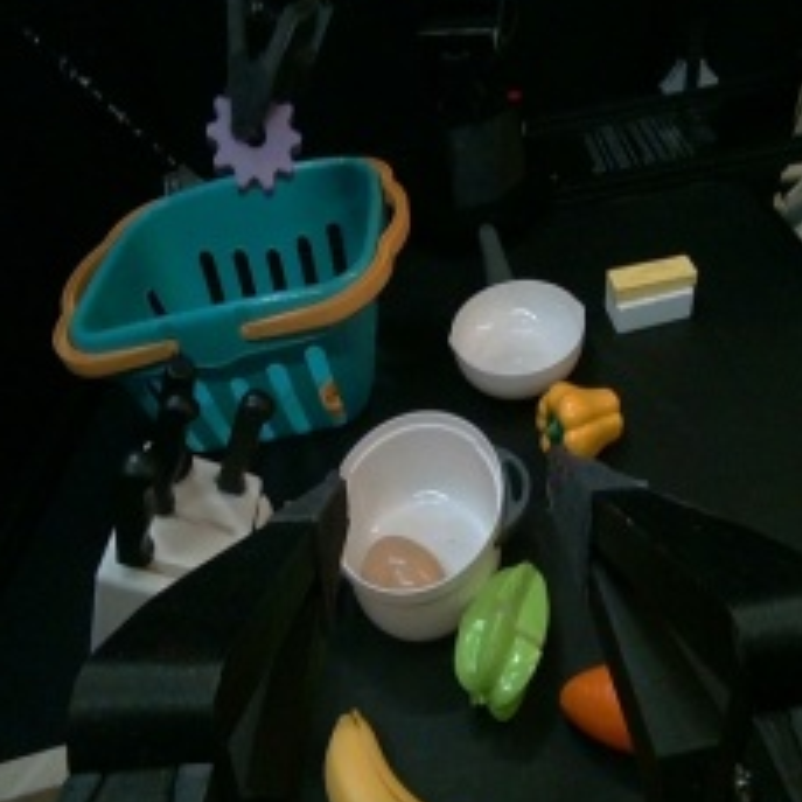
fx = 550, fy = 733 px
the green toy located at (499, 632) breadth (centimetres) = 4.8
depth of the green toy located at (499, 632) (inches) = 12.3
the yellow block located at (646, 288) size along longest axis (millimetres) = 77
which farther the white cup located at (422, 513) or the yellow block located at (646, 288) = yellow block
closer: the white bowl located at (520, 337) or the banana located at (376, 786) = banana
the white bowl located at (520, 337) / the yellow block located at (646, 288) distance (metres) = 0.118
